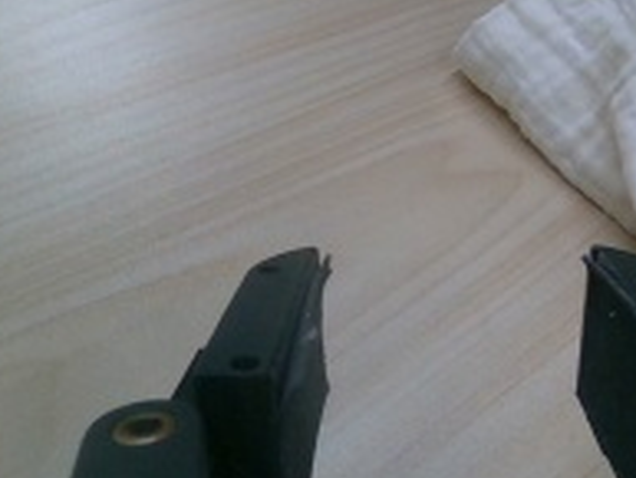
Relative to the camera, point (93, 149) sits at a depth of 0.20 meters.
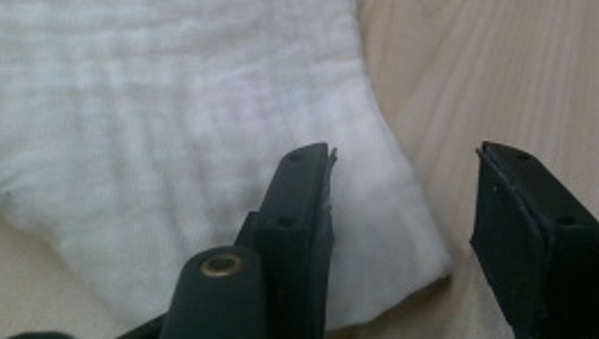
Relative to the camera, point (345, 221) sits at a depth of 0.11 meters.
